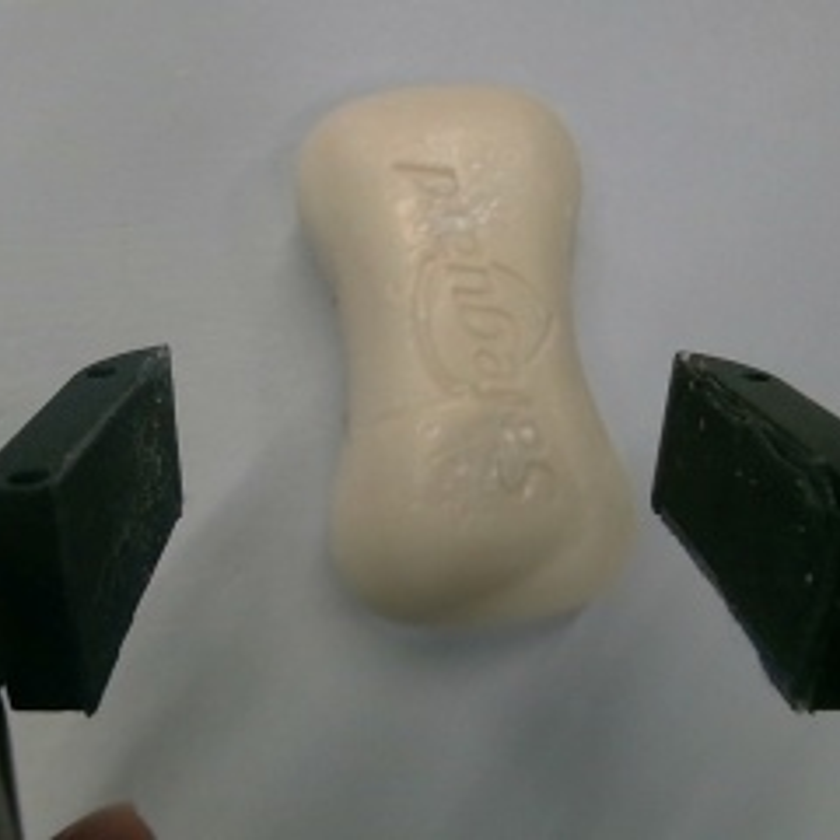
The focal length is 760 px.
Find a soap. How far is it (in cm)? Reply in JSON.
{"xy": [481, 519], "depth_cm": 11.7}
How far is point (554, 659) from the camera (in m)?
0.146
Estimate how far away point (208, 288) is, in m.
0.152
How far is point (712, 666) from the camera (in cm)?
14.7
